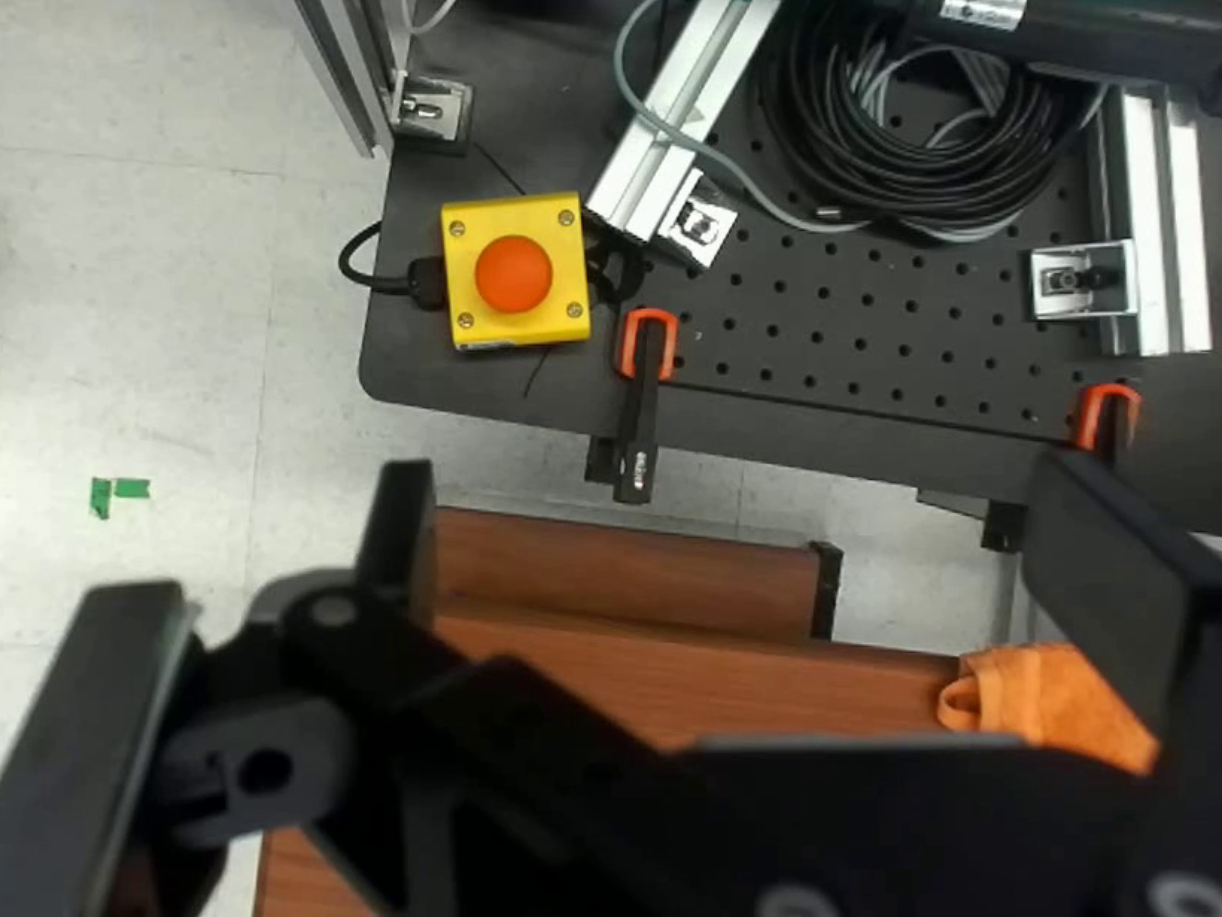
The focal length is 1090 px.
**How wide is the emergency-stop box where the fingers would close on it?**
Looks like 7.3 centimetres.

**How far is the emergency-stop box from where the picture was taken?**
Close to 53.9 centimetres.

